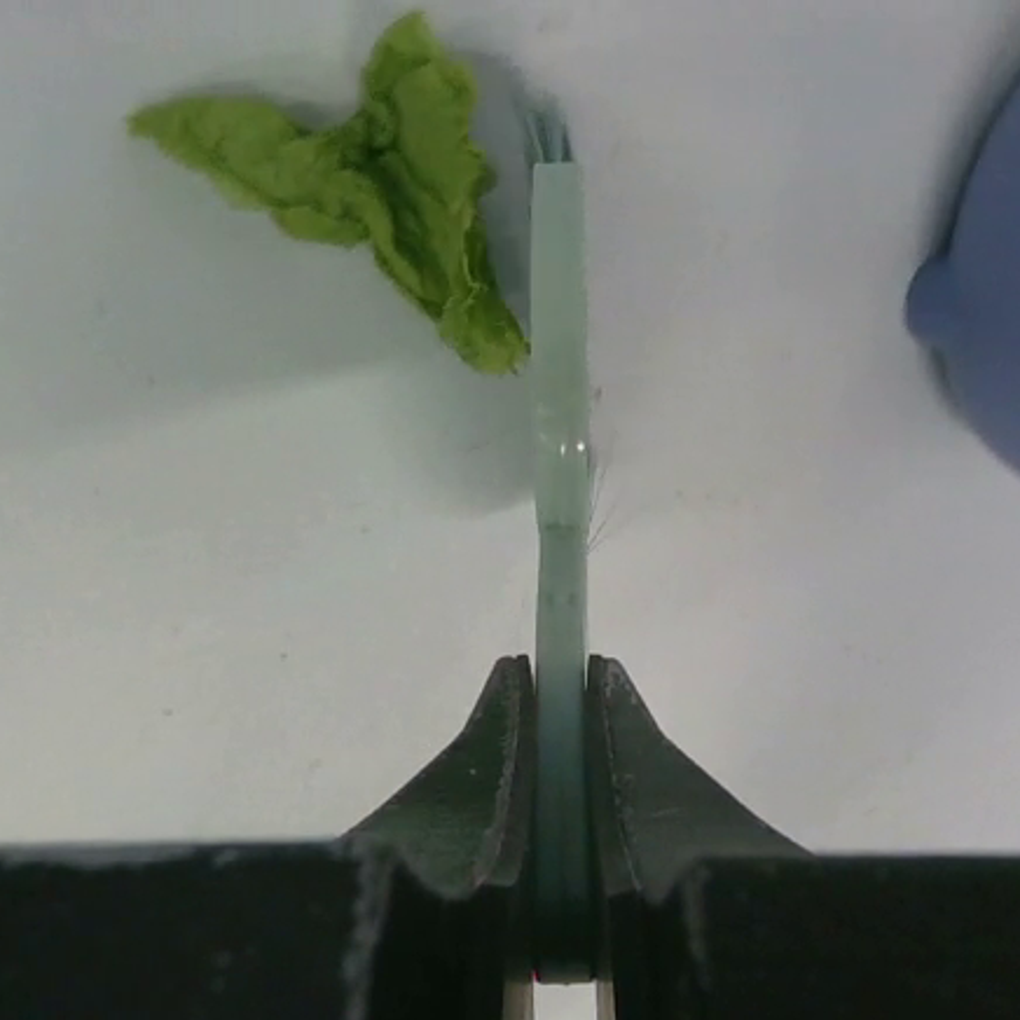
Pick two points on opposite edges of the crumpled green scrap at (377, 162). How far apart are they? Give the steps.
Actual size: about 5.2 cm
Edge pixels: (323, 242), (451, 55)
Apparent size = sqrt((451 - 323)^2 + (242 - 55)^2) = 227 px
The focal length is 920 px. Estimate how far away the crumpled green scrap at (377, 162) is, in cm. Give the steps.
Distance = focal length * actual size / apparent size = 920 * 5.2 / 227 = 21.1 cm
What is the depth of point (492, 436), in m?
0.274
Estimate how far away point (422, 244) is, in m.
0.227
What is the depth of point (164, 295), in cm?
20.8
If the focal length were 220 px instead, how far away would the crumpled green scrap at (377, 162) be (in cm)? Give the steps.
Distance = focal length * actual size / apparent size = 220 * 5.2 / 227 = 5.0 cm
